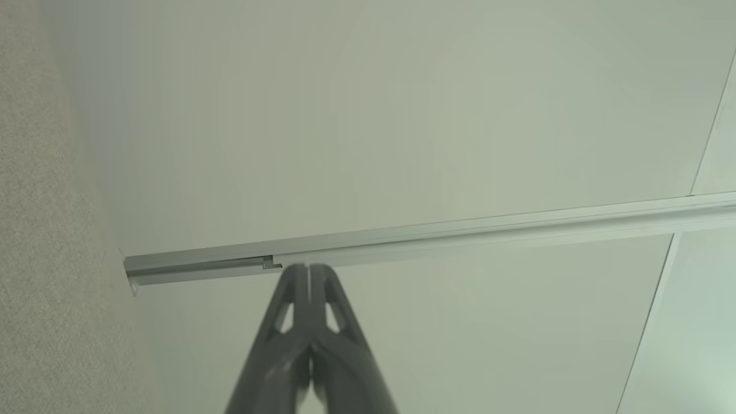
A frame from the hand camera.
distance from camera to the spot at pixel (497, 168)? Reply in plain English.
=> The camera sees the spot at pixel (497, 168) at a depth of 74.9cm.
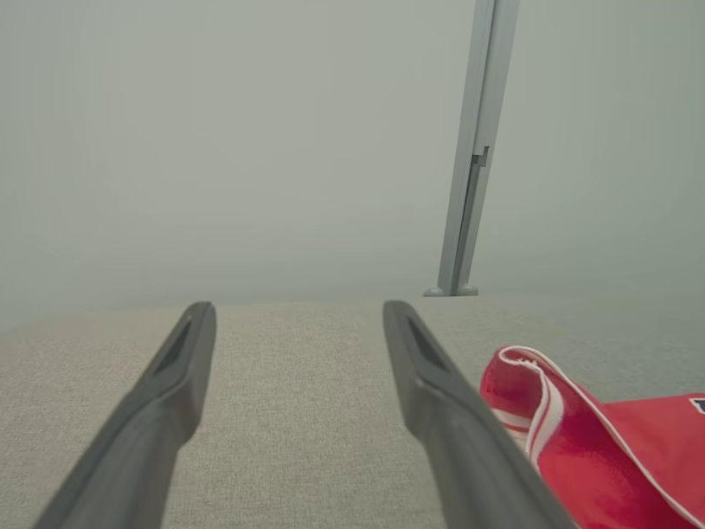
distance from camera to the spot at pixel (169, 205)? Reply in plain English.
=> The camera sees the spot at pixel (169, 205) at a depth of 70.2cm.
